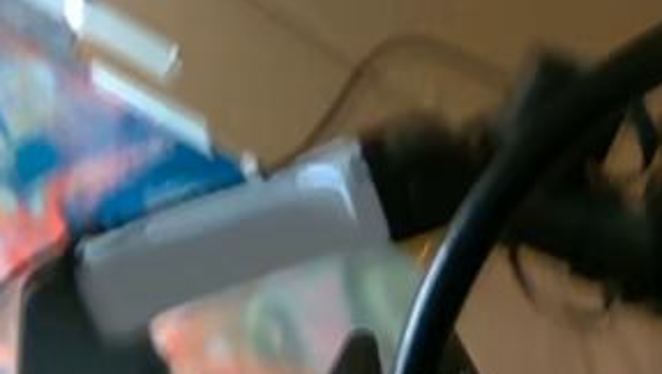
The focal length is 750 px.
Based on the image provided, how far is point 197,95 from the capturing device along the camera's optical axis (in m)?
0.994

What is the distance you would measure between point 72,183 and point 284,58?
15.01 inches

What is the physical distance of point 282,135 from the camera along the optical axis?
3.300 feet

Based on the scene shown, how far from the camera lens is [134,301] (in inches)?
16.80

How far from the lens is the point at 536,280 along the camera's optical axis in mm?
851

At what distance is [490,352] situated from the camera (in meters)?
0.867

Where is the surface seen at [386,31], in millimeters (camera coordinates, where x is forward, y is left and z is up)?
(907, -69, 192)

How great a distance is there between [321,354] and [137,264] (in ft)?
2.743

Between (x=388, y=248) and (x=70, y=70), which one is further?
(x=70, y=70)

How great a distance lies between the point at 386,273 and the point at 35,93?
0.552 m

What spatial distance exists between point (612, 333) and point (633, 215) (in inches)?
10.87

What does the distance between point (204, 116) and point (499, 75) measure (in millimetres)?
392

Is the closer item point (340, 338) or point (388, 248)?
point (388, 248)

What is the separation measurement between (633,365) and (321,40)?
517 millimetres

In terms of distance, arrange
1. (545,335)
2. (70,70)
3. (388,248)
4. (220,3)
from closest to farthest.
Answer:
(388,248) → (545,335) → (220,3) → (70,70)

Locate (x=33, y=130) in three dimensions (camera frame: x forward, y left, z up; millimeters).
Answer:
(1066, 412, 81)

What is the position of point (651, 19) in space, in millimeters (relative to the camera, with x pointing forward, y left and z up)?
(851, -381, 198)

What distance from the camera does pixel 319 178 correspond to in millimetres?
430

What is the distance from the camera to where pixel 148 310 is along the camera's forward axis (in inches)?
16.94

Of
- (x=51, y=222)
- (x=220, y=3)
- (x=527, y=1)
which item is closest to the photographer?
(x=527, y=1)

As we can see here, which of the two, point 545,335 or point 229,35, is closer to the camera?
point 545,335

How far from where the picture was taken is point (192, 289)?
0.431 meters

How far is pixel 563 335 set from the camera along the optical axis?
29.54 inches
